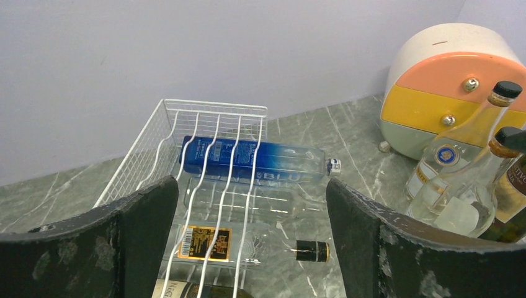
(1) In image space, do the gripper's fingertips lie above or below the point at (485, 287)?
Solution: Above.
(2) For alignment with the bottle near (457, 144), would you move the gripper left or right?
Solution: right
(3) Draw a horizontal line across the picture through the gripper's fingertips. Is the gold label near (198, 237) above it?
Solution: No.
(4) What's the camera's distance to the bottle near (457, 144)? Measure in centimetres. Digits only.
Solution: 41.1
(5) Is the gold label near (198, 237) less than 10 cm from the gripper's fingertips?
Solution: No.
